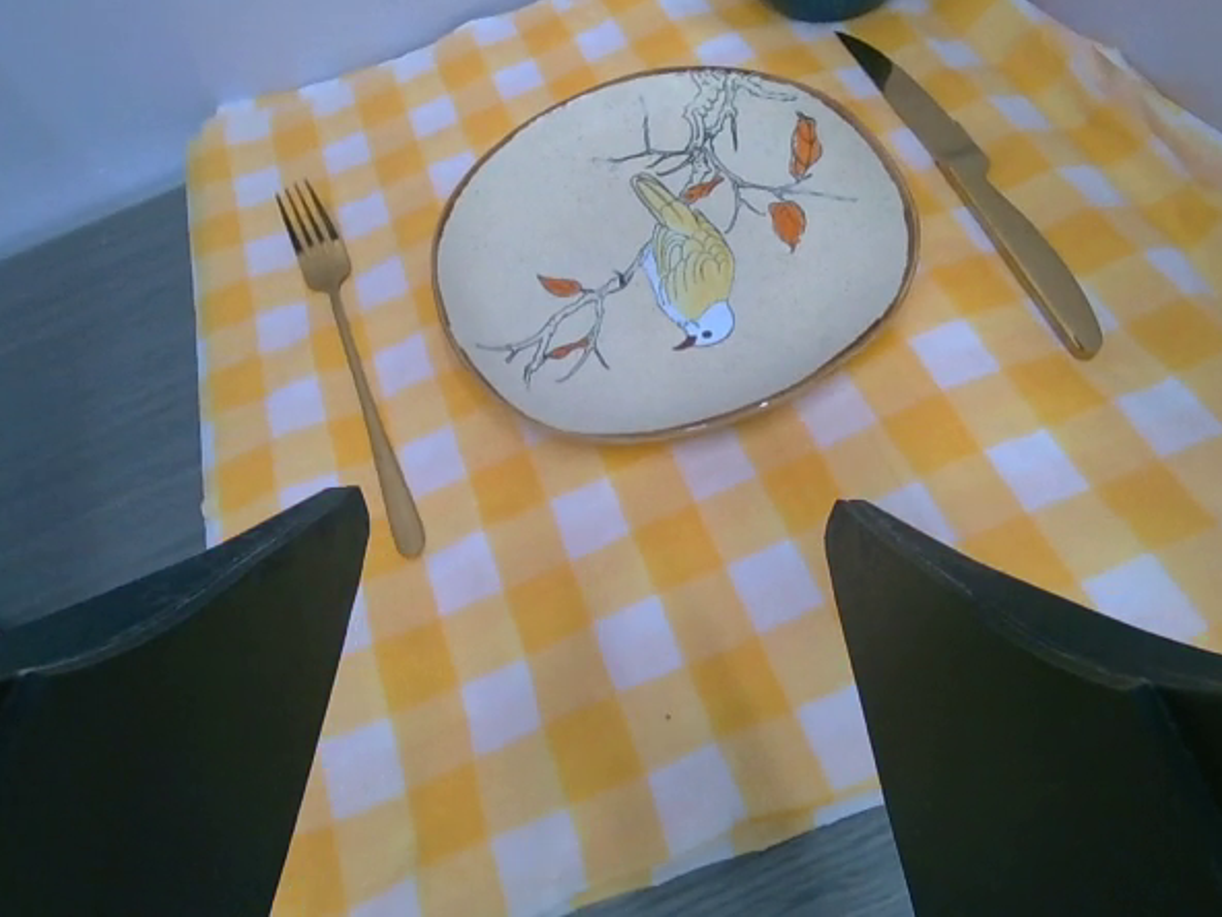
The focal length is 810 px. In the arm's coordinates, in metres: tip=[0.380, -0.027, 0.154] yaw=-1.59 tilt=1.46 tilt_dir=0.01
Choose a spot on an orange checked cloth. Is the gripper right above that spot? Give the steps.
Orange checked cloth: at (591, 701)
Spot straight below the gripper: (683, 701)
Error right in the picture ≈ -0.030 m
Error up in the picture ≈ 0.001 m
Picture right, in the arm's axes = (cos(yaw), sin(yaw)) = (cos(-1.59), sin(-1.59)) = (-0.019, -1.000)
Picture up, in the arm's axes = (-sin(yaw), cos(yaw)) = (1.000, -0.019)
Move = error right × picture right + error up × picture up = -0.030 × (-0.019, -1.000) + 0.001 × (1.000, -0.019) = (0.002, 0.030) m
New position = tip + move = (0.380, -0.027) + (0.002, 0.030) = (0.382, 0.003) m
Length of the move = √(0.002² + 0.030²) = 0.030 m
Lined up (within 0.02 m)? 0.030 ≥ 0.02, so no
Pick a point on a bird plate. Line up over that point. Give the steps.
Bird plate: at (692, 236)
Spot straight below the gripper: (683, 701)
Error right in the picture ≈ 0.014 m
Error up in the picture ≈ 0.191 m
Picture right, in the arm's axes = (cos(yaw), sin(yaw)) = (cos(-1.59), sin(-1.59)) = (-0.019, -1.000)
Picture up, in the arm's axes = (-sin(yaw), cos(yaw)) = (1.000, -0.019)
Move = error right × picture right + error up × picture up = 0.014 × (-0.019, -1.000) + 0.191 × (1.000, -0.019) = (0.191, -0.018) m
New position = tip + move = (0.380, -0.027) + (0.191, -0.018) = (0.571, -0.045) m
Length of the move = √(0.191² + (-0.018)²) = 0.192 m
Lined up before moving (within 0.02 m)? 0.192 ≥ 0.02, so no
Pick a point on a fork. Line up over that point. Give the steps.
Fork: at (316, 240)
Spot straight below the gripper: (683, 701)
Error right in the picture ≈ -0.172 m
Error up in the picture ≈ 0.230 m
Picture right, in the arm's axes = (cos(yaw), sin(yaw)) = (cos(-1.59), sin(-1.59)) = (-0.019, -1.000)
Picture up, in the arm's axes = (-sin(yaw), cos(yaw)) = (1.000, -0.019)
Move = error right × picture right + error up × picture up = -0.172 × (-0.019, -1.000) + 0.230 × (1.000, -0.019) = (0.233, 0.168) m
New position = tip + move = (0.380, -0.027) + (0.233, 0.168) = (0.613, 0.141) m
Length of the move = √(0.233² + 0.168²) = 0.287 m
Lined up before moving (within 0.02 m)? 0.287 ≥ 0.02, so no
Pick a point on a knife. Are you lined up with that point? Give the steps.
Knife: at (1031, 257)
Spot straight below the gripper: (683, 701)
Error right in the picture ≈ 0.146 m
Error up in the picture ≈ 0.163 m
Picture right, in the arm's axes = (cos(yaw), sin(yaw)) = (cos(-1.59), sin(-1.59)) = (-0.019, -1.000)
Picture up, in the arm's axes = (-sin(yaw), cos(yaw)) = (1.000, -0.019)
Move = error right × picture right + error up × picture up = 0.146 × (-0.019, -1.000) + 0.163 × (1.000, -0.019) = (0.160, -0.149) m
New position = tip + move = (0.380, -0.027) + (0.160, -0.149) = (0.540, -0.176) m
Length of the move = √(0.160² + (-0.149)²) = 0.219 m
Lined up (within 0.02 m)? 0.219 ≥ 0.02, so no
